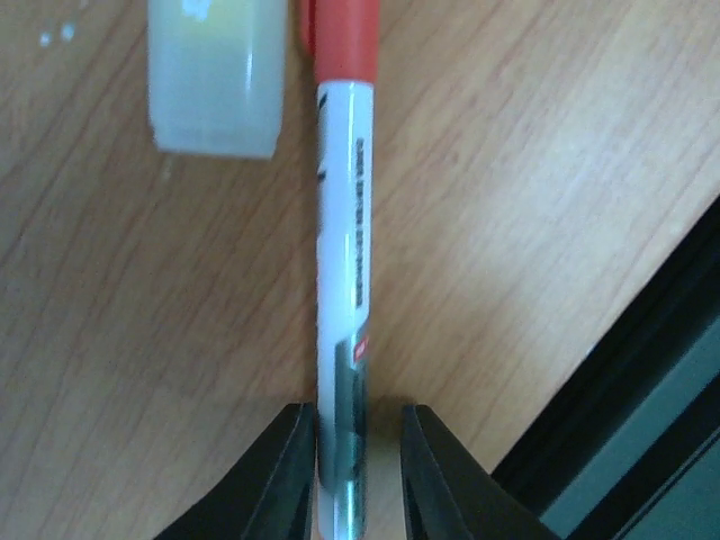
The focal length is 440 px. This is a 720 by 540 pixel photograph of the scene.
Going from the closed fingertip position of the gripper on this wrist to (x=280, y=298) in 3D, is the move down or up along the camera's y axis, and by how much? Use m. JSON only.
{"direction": "up", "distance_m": 0.029}

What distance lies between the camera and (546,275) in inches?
3.52

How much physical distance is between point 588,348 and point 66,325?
115 millimetres

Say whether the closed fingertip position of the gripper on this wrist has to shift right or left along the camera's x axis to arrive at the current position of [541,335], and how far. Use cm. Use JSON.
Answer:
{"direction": "right", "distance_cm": 3.8}

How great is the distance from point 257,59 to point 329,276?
0.131 feet

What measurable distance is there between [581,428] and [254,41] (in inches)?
4.05

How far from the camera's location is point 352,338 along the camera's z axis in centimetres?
8.5

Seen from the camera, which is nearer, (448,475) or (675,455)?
(448,475)

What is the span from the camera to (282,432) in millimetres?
78

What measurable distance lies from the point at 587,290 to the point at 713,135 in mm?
37

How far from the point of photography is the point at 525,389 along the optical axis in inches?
3.72

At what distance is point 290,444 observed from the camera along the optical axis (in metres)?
0.08

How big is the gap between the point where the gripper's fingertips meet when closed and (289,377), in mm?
19

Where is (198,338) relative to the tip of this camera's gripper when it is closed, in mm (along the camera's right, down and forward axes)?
(-35, -20, 2)

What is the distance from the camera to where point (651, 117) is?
0.271ft

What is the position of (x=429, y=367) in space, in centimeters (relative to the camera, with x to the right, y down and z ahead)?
(1.6, 2.0, 9.5)

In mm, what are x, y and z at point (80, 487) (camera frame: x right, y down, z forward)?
(-68, 53, 107)

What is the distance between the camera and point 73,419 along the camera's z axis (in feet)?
0.34

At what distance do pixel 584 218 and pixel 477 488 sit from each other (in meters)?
0.06

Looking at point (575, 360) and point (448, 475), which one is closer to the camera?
point (448, 475)

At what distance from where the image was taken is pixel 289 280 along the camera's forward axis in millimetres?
93

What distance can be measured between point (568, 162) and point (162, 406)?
102 millimetres

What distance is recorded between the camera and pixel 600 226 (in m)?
0.09

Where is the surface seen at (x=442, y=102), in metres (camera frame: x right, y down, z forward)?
(0.017, -0.033, 0.084)

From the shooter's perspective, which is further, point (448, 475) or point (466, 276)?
point (466, 276)
